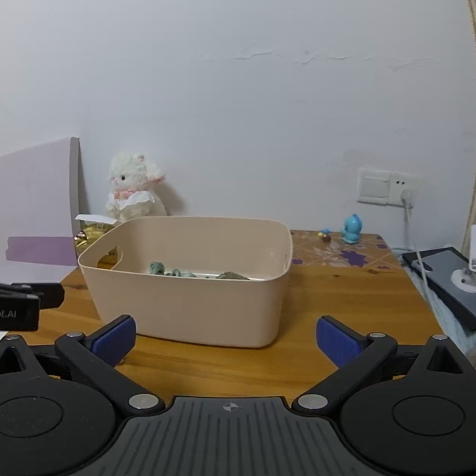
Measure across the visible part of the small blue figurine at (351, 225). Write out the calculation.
True size ≈ 7.7 cm
Opposite edges: (347, 243), (355, 213)
Size in pixels = √((355 - 347)² + (243 - 213)²) = 31 px
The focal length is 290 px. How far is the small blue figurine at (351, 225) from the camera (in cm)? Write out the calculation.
Distance = focal length · true size / size in pixels = 290 · 7.7 / 31 = 72.0 cm
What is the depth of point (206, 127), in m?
0.691
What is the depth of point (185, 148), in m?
0.723
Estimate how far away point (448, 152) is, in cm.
60.4
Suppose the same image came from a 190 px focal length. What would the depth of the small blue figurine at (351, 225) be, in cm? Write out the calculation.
Distance = focal length · true size / size in pixels = 190 · 7.7 / 31 = 47.2 cm
